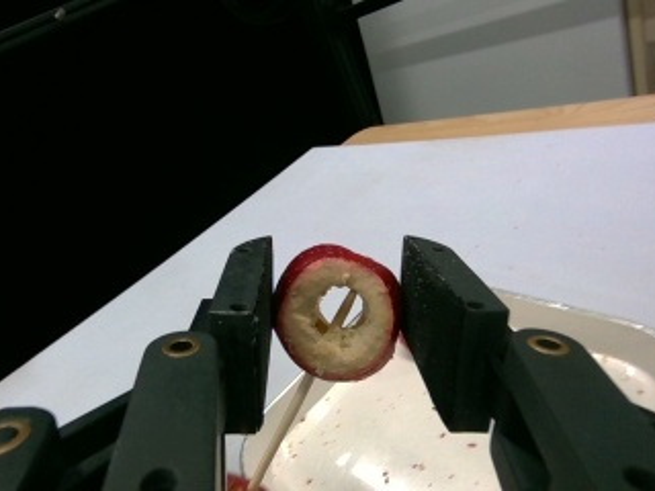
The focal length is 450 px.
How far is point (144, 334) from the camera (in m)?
0.40
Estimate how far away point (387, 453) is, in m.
0.20
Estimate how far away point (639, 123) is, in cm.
34.7
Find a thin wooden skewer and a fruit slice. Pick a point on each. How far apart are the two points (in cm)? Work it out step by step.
Thin wooden skewer: pixel (273, 444), depth: about 22.7 cm
Fruit slice: pixel (340, 352), depth: about 8.2 cm
Gap across the image: about 8.5 cm
Depth gap = 22.7 - 8.2 = 14.5 cm
Total distance = sqrt(gap across the image^2 + depth gap^2) = sqrt(8.5^2 + 14.5^2) = 16.8 cm
